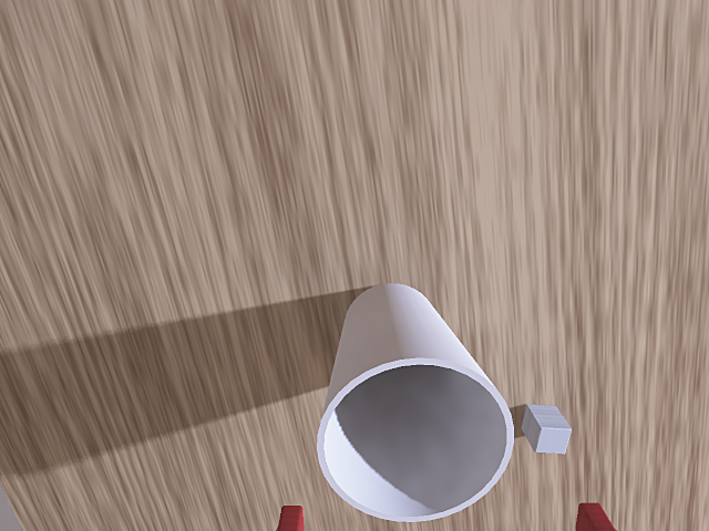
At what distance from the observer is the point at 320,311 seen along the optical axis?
31.6 cm

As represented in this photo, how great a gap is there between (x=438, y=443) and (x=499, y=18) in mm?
222

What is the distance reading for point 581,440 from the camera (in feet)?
1.160

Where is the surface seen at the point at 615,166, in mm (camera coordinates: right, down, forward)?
(150, -57, 291)

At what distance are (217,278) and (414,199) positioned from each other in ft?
0.418

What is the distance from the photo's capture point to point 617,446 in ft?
1.168

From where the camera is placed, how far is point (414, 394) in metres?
0.296

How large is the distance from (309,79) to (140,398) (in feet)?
0.754

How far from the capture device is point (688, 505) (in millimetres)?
375

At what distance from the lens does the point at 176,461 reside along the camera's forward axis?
0.350 m

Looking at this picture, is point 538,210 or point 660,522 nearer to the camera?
point 538,210

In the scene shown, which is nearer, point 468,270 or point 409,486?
point 409,486

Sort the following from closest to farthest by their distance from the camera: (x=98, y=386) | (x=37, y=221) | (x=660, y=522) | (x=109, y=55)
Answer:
(x=109, y=55), (x=37, y=221), (x=98, y=386), (x=660, y=522)

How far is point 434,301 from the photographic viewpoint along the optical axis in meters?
0.316

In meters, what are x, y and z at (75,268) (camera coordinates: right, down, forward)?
(-0.166, 0.002, 0.302)

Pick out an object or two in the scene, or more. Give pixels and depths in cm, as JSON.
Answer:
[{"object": "cup", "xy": [409, 413], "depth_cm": 28.4}, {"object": "block", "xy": [545, 428], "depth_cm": 31.8}]

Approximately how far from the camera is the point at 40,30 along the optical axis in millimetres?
260

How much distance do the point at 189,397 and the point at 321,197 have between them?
160 millimetres
